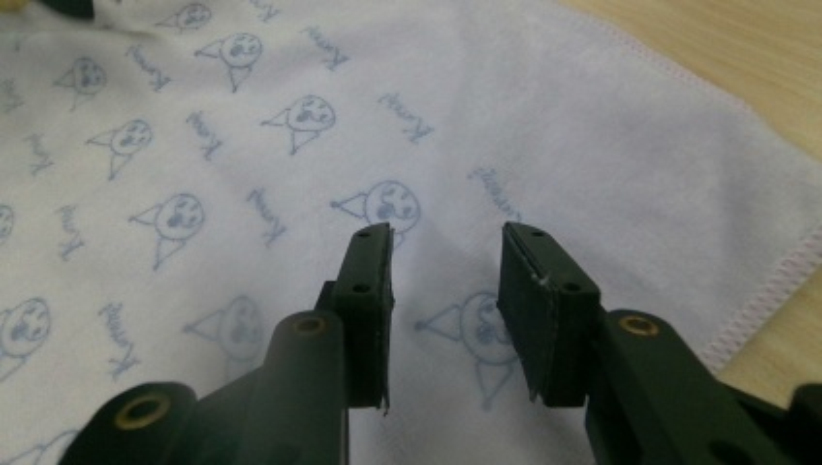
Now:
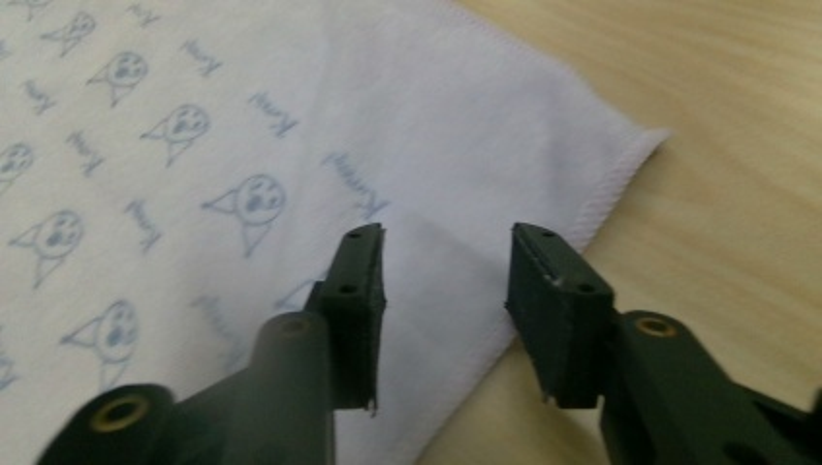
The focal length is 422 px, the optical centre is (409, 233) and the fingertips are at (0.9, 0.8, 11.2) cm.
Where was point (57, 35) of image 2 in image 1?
[169, 22]
